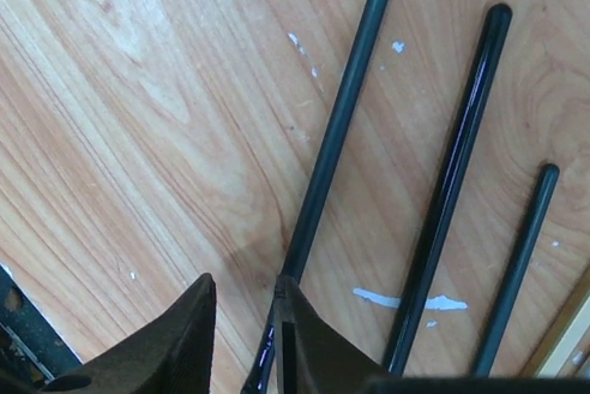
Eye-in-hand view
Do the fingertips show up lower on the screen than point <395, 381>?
no
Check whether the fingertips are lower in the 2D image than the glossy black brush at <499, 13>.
yes
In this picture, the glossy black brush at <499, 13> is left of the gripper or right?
right
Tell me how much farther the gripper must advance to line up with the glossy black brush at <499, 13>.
3.4 centimeters
